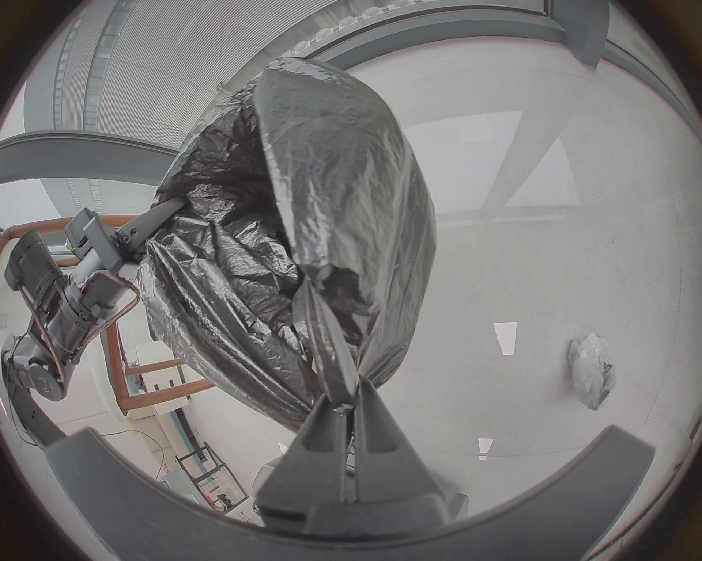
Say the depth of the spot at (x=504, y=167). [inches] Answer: 8.8 in
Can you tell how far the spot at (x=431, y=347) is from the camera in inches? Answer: 12.0 in
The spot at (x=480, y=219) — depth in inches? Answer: 10.0 in
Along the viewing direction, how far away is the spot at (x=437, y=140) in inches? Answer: 10.5 in
